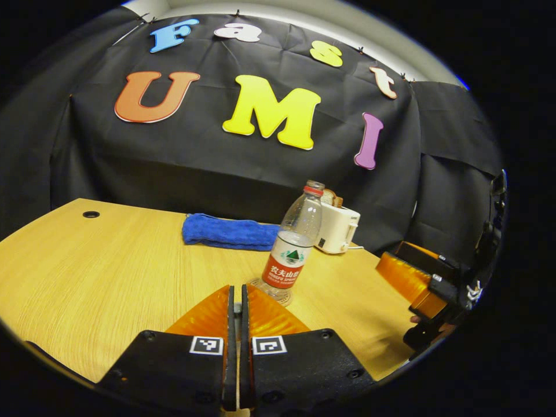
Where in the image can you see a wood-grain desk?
[103, 278]

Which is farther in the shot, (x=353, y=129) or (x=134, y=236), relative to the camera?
(x=353, y=129)

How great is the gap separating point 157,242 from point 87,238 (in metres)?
0.175

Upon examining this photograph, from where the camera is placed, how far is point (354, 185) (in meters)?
0.766

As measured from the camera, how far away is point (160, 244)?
1.101 ft

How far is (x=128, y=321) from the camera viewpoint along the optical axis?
4.86 inches

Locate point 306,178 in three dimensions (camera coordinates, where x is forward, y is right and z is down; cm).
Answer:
(67.6, 10.9, -12.4)

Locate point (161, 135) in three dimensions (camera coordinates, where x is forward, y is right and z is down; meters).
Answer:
(0.470, -0.364, -0.279)

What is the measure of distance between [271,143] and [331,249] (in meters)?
0.439

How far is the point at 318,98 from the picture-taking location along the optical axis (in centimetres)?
62.7

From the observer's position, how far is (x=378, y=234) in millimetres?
883

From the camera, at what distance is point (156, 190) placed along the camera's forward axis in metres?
0.507

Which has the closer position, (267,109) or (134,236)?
(134,236)

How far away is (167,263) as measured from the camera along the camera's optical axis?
0.282 m

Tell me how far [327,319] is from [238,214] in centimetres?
48.2

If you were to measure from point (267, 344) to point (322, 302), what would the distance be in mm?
278

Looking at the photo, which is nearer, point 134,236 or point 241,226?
point 134,236

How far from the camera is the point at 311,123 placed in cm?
64.0
